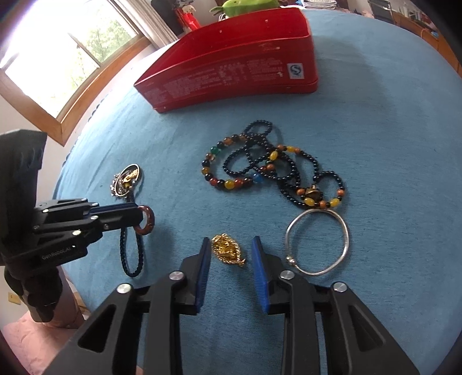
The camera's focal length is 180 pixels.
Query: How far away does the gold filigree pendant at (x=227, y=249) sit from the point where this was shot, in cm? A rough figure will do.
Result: 13 centimetres
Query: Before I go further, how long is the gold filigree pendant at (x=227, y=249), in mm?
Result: 29 millimetres
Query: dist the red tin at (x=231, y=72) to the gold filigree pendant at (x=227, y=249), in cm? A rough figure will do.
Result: 18 centimetres
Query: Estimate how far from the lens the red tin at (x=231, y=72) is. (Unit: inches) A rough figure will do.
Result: 6 inches
